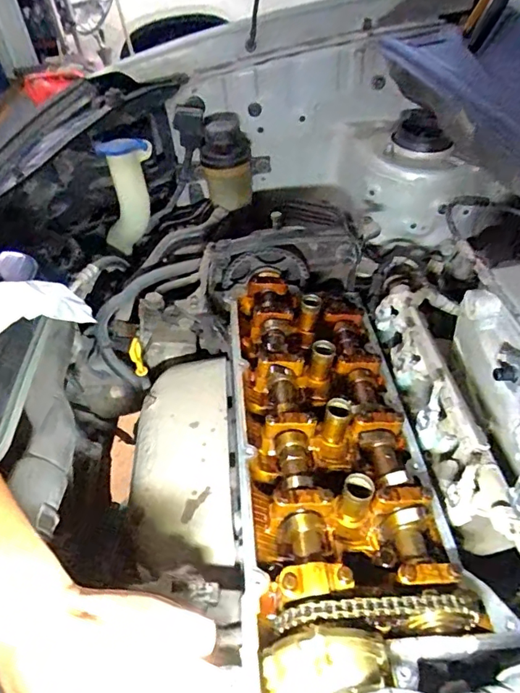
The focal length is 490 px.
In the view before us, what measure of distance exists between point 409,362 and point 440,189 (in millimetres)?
346

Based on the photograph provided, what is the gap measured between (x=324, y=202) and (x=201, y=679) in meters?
0.80

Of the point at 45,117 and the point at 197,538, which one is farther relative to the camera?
the point at 45,117

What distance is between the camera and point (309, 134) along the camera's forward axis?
88.9 centimetres

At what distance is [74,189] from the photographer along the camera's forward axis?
2.732 ft

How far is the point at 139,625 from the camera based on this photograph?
306mm

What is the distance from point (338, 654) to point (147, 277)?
59.4 cm

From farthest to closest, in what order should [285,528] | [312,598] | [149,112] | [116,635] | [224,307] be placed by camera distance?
[149,112] → [224,307] → [285,528] → [312,598] → [116,635]

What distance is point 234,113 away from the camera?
85.2cm

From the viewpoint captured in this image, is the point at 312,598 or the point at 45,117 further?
the point at 45,117

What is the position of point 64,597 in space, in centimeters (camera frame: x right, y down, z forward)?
(-12.3, 15.8, 30.9)

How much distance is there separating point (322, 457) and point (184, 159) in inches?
23.52

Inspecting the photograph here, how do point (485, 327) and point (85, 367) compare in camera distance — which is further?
point (85, 367)

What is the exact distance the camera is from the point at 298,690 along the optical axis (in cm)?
34.4

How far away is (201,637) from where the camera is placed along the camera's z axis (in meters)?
0.30

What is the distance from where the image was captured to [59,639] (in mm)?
300

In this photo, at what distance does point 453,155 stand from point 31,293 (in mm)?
669

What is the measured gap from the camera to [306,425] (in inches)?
20.12

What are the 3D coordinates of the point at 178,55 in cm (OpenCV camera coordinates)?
(-13.9, -49.4, 82.9)

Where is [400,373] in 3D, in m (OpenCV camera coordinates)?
(0.174, 0.034, 0.606)

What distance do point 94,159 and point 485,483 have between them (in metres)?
0.71

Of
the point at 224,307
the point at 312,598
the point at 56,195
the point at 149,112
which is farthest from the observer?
the point at 149,112

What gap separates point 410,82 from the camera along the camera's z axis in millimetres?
753
